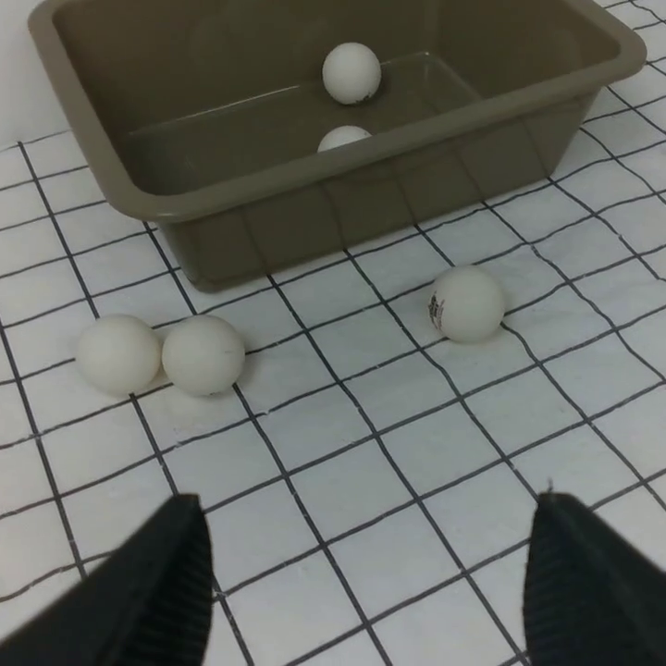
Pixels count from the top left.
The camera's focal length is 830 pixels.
The plain ball at pixel (119, 352) has a depth from the camera of 40.7 centimeters.
The real-world width of the plain ball at pixel (119, 352) is close to 4.0 centimeters.
